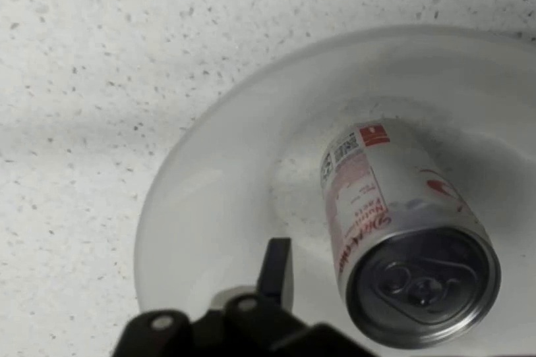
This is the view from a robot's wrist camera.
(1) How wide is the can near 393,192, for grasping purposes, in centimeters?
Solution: About 5.1 cm.
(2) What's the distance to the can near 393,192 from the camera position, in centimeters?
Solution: About 17.4 cm.
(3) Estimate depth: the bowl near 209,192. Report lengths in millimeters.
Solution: It's about 196 mm away.
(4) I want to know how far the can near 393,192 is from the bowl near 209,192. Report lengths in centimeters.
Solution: Roughly 7.5 cm.
